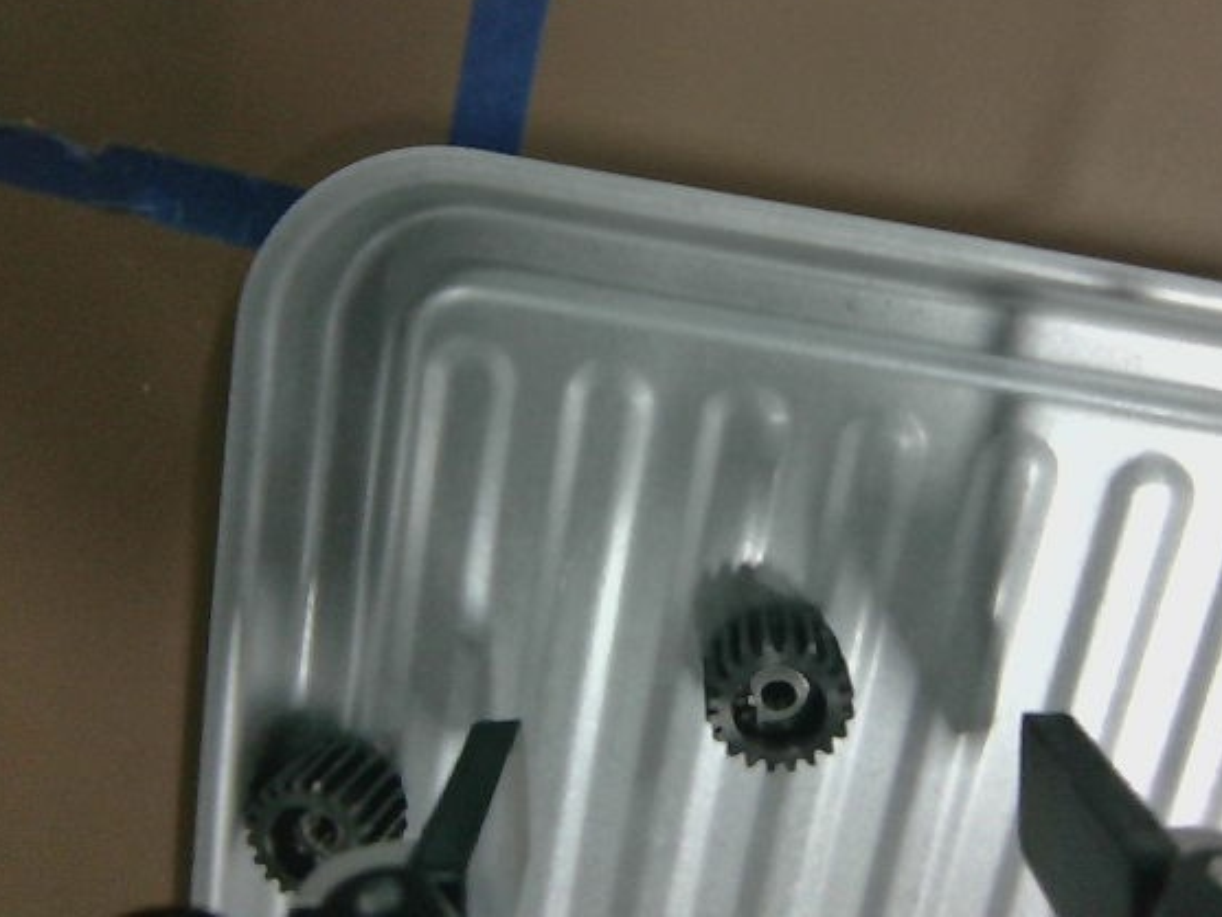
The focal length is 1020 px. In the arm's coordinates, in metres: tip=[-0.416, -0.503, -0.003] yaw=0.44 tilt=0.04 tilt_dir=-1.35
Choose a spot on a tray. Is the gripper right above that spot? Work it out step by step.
Tray: pixel (646, 281)
Where the gripper would land: (768, 754)
Gap right in the image ≈ -0.017 m
Gap up in the image ≈ 0.075 m
Image right, in the arm's axes = (cos(yaw), sin(yaw)) = (cos(0.44), sin(0.44)) = (0.905, 0.426)
Image up, in the arm's axes = (-sin(yaw), cos(yaw)) = (-0.426, 0.905)
Move = gap right × image right + gap up × image up = -0.017 × (0.905, 0.426) + 0.075 × (-0.426, 0.905) = (-0.047, 0.061) m
Goal = tip + move = (-0.416, -0.503) + (-0.047, 0.061) = (-0.463, -0.442) m
Distance to move = √((-0.047)² + 0.061²) = 0.077 m
Lined up (within 0.02 m)? 0.077 ≥ 0.02, so no
